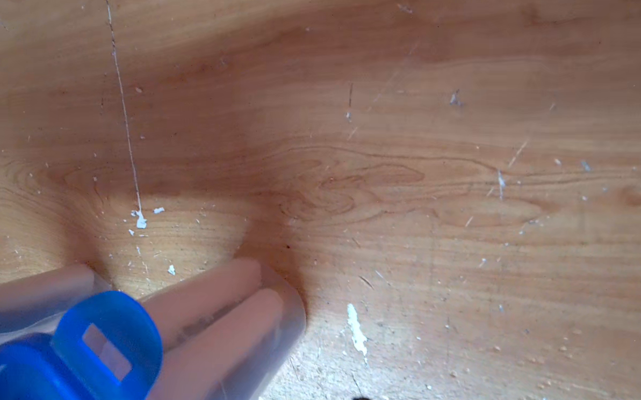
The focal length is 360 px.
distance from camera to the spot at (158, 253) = 25.9 cm
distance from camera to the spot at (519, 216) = 19.0 cm
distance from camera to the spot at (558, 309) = 18.8 cm
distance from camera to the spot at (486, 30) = 18.7 cm
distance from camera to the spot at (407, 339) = 20.9 cm
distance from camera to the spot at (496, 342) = 19.7 cm
